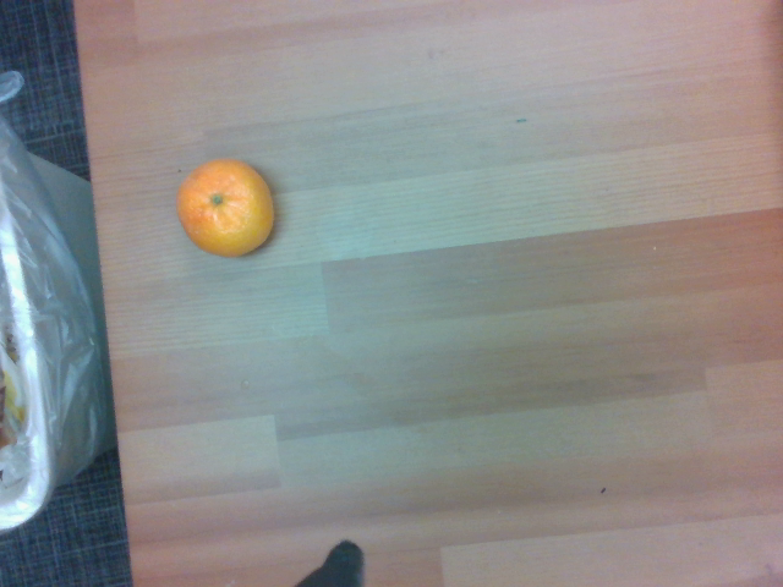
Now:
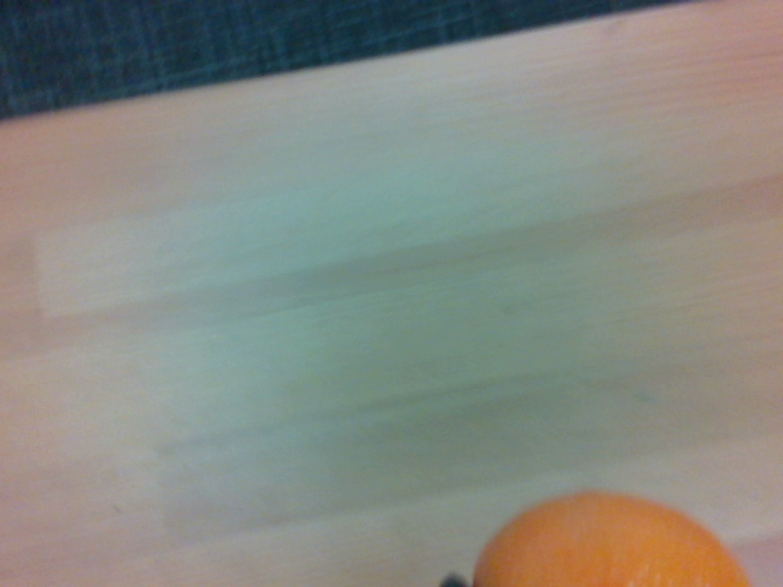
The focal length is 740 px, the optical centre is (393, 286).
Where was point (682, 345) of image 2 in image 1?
[550, 98]
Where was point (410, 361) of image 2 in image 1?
[371, 96]
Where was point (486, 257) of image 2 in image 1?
[425, 32]
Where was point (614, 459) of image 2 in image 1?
[500, 170]
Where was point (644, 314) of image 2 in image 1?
[526, 76]
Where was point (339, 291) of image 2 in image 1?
[330, 48]
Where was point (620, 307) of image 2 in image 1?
[511, 70]
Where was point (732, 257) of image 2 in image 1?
[587, 41]
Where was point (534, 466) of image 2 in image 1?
[446, 171]
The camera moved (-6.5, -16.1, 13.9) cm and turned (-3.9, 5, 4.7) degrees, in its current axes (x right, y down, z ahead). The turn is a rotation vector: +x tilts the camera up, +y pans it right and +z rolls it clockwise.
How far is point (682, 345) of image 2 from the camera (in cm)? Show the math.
Match in image 1: (550, 98)
Lens distortion: small
With the camera's turn undone = (550, 98) rotated by (3.9, -5, -4.7) degrees = (468, 37)
Parallax in y = 37 - 345 = -308 px
Pixels from centre = 37 - 286 = -249 px
Depth = (focal length * move down - pixels from centre * move ahead) / parallax = (740 * (-16.1) - (-249) * 13.9) / (-308) = (-11914 - (-3461.1)) / (-308) = -8452.9 / (-308) = 27.4 cm
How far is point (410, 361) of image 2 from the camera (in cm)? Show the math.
Match in image 1: (371, 96)
Lens distortion: small
With the camera's turn undone = (371, 96) rotated by (3.9, -5, -4.7) degrees = (287, 45)
Parallax in y = 45 - 361 = -316 px
Pixels from centre = 45 - 286 = -241 px
Depth = (focal length * move down - pixels from centre * move ahead) / parallax = (740 * (-16.1) - (-241) * 13.9) / (-316) = (-11914 - (-3349.9)) / (-316) = -8564.1 / (-316) = 27.1 cm
